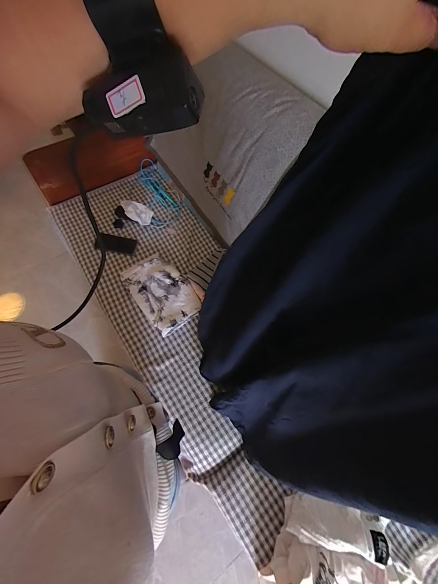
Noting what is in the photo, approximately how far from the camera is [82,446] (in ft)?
0.694

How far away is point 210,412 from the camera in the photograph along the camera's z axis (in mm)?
907

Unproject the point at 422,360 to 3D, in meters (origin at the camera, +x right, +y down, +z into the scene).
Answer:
(0.165, 0.054, 0.235)

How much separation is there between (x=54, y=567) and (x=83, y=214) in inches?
48.73

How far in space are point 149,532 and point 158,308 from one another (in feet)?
2.684

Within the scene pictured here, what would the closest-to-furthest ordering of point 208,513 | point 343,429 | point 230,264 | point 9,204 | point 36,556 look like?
point 36,556 < point 343,429 < point 230,264 < point 208,513 < point 9,204

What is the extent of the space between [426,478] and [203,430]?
0.724 metres

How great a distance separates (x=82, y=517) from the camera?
7.45 inches

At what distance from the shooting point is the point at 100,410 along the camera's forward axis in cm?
24.9

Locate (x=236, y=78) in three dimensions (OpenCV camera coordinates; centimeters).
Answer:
(4.9, -63.4, 78.0)

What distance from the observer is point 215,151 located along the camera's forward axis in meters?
0.967

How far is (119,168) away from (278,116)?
0.803 meters

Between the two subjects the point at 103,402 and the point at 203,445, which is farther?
the point at 203,445

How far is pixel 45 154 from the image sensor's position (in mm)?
1043

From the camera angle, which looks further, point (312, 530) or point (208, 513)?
point (208, 513)

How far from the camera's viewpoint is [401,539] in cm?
85.8

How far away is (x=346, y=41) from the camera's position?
150mm

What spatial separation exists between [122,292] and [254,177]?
24.58 inches

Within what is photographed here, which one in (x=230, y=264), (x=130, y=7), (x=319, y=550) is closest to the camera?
(x=130, y=7)

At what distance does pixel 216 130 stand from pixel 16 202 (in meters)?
1.506

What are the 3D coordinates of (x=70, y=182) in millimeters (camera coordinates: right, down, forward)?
(-640, -478, 1131)

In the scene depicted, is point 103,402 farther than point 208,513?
No

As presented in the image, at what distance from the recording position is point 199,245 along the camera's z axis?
3.784 feet
